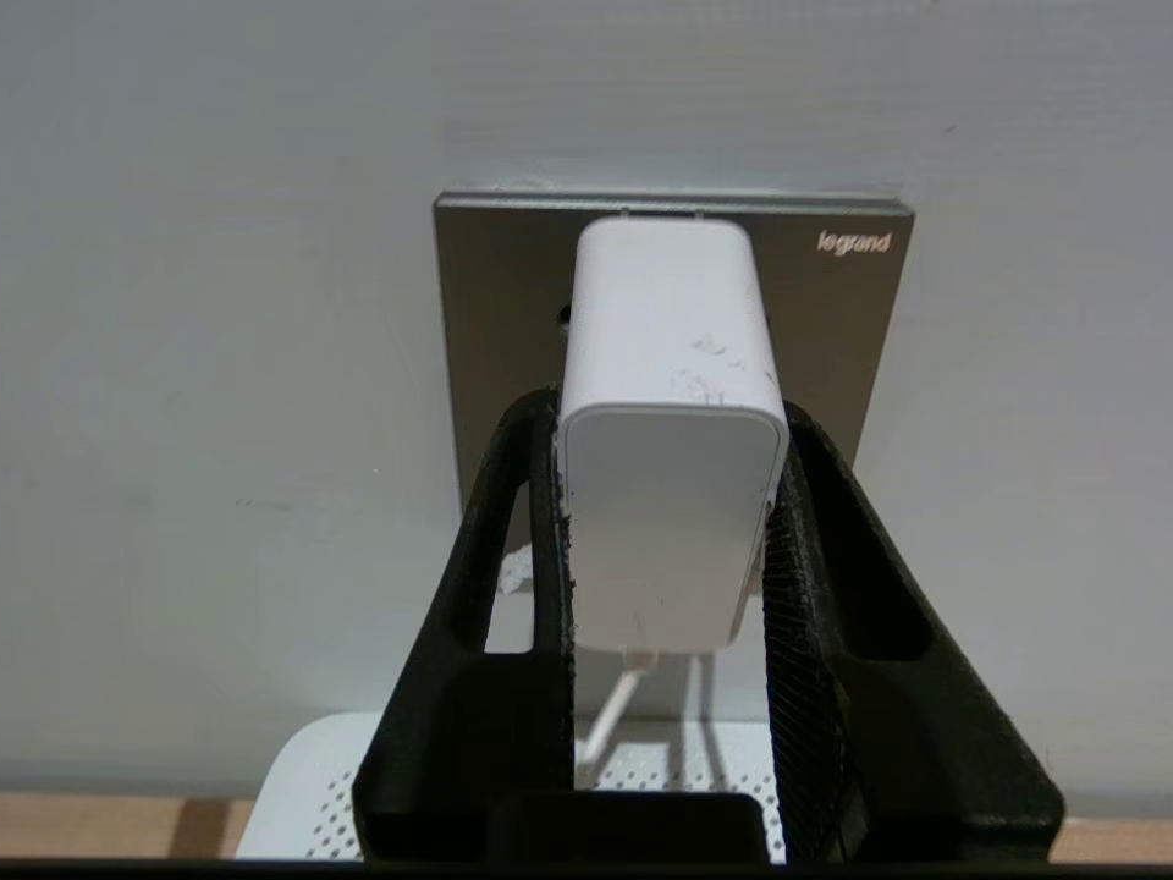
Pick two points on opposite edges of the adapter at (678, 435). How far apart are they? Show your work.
Real size: about 3.0 cm
Edge pixels: (557, 435), (787, 435)
Size in pixels = 787 - 557 = 230 px
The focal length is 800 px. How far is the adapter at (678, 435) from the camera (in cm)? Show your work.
Depth = focal length * real size / size in pixels = 800 * 3.0 / 230 = 10.4 cm
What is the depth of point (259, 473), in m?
0.183
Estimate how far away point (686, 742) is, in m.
0.226
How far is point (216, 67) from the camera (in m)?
0.136
